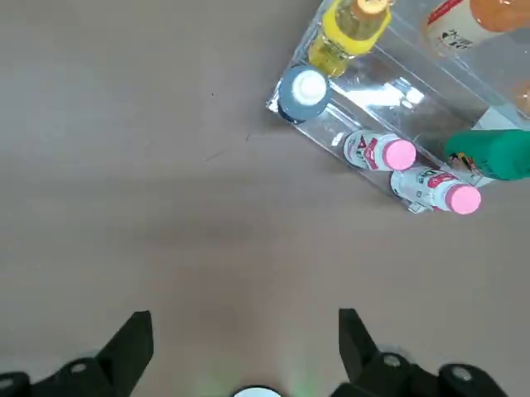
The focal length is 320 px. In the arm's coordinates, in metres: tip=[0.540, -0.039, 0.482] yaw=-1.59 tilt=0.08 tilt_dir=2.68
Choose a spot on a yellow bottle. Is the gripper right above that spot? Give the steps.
Yellow bottle: pixel (354, 24)
Spot straight below the gripper: (271, 182)
Error right in the picture ≈ 0.086 m
Error up in the picture ≈ 0.190 m
Picture right, in the arm's axes = (cos(yaw), sin(yaw)) = (cos(-1.59), sin(-1.59)) = (-0.019, -1.000)
Picture up, in the arm's axes = (-sin(yaw), cos(yaw)) = (1.000, -0.019)
Move = error right × picture right + error up × picture up = 0.086 × (-0.019, -1.000) + 0.190 × (1.000, -0.019) = (0.188, -0.090) m
Target = tip + move = (0.540, -0.039) + (0.188, -0.090) = (0.728, -0.129) m
Length of the move = √(0.188² + (-0.090)²) = 0.208 m
Lined up (within 0.02 m)? 0.208 ≥ 0.02, so no
